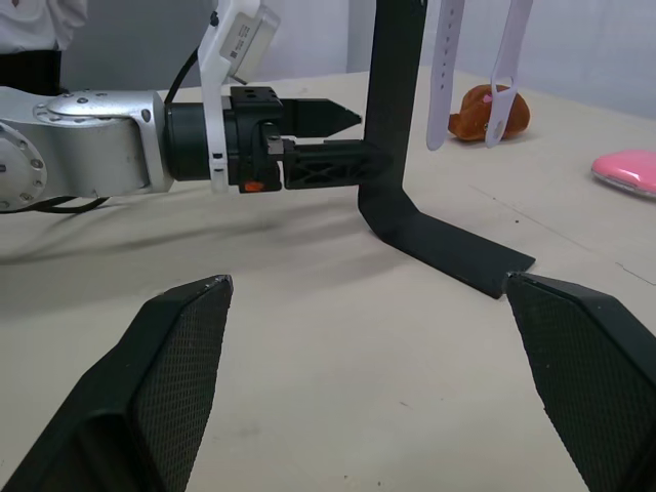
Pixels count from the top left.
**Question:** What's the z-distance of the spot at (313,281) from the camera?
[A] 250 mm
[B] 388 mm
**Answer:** A

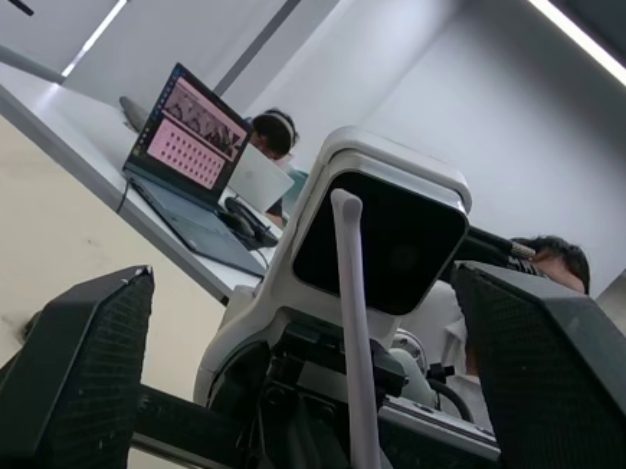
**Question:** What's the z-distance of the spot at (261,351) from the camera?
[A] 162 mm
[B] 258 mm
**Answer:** A

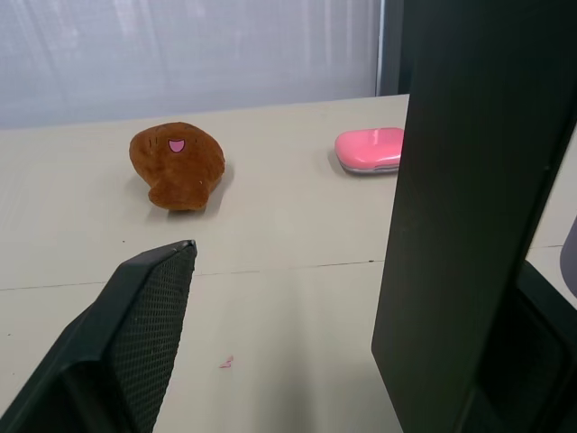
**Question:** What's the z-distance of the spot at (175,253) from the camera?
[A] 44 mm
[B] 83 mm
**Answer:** B

